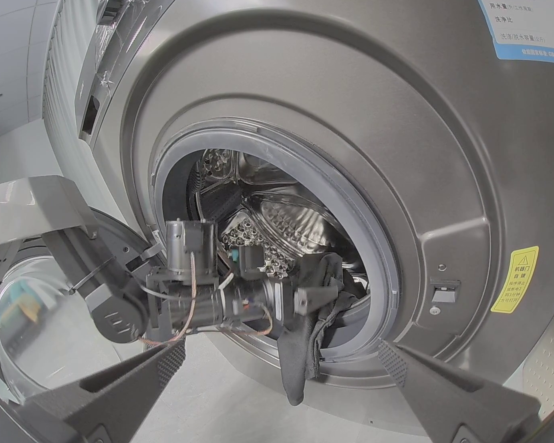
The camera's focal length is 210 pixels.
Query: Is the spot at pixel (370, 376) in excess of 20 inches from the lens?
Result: no
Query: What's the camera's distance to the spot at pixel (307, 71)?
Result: 101 millimeters
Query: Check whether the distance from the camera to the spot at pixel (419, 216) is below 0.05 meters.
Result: no
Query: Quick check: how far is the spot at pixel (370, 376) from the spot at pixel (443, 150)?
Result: 272 millimeters
